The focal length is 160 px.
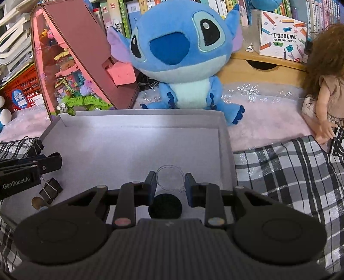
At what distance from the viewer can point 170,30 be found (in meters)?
0.15

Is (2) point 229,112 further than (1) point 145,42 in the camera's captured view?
Yes

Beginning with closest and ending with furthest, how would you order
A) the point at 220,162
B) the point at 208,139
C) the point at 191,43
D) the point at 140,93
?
the point at 191,43 < the point at 220,162 < the point at 208,139 < the point at 140,93

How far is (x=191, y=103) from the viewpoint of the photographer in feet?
0.75

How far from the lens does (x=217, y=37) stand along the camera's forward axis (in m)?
0.16

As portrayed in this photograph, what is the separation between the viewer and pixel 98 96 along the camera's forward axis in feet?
0.79

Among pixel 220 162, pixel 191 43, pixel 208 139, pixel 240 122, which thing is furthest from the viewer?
pixel 240 122

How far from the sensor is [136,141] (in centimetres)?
22.3

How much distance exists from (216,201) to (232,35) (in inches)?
8.50

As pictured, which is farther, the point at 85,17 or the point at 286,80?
the point at 286,80

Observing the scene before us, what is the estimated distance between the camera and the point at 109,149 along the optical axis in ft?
0.72

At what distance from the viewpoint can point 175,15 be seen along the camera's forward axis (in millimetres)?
144

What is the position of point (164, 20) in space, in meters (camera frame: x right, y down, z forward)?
(-0.006, -0.133, 0.148)

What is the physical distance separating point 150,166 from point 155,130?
2.39 inches

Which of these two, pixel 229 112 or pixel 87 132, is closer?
pixel 229 112

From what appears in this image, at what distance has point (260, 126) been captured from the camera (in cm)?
22.8

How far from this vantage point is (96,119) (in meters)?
0.25

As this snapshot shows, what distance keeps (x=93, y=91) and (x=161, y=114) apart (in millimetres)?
118

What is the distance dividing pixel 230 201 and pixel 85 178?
0.598ft

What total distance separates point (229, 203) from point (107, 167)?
0.17 m

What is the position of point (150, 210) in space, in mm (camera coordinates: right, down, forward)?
(-19, 74, 149)

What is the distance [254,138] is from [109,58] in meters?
0.27

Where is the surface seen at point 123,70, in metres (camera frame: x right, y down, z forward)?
(-0.075, -0.107, 0.233)
